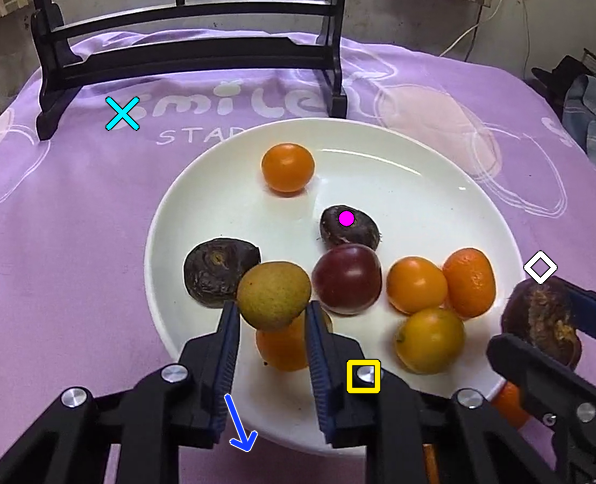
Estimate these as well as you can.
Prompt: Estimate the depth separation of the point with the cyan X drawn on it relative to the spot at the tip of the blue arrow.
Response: 156 mm

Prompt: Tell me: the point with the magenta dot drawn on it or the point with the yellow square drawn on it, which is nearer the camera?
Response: the point with the yellow square drawn on it

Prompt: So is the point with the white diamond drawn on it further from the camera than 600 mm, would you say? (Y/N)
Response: N

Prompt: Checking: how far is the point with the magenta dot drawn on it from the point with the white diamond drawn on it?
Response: 199 mm

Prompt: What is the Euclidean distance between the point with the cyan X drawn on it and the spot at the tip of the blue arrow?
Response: 341 mm

